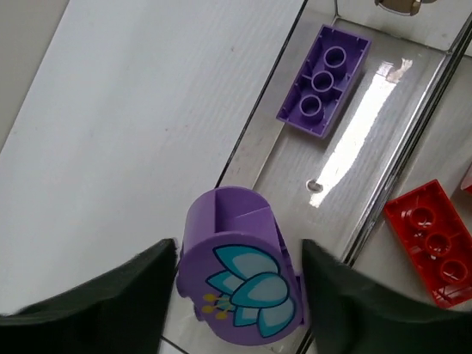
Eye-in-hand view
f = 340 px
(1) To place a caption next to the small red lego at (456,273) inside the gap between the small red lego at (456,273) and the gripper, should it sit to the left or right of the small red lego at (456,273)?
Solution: left
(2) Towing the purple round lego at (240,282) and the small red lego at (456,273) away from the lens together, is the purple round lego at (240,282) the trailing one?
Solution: yes
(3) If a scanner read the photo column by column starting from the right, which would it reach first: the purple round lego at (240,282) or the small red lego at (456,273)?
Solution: the small red lego
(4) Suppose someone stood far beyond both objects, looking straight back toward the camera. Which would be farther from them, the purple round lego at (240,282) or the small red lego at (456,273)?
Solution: the purple round lego
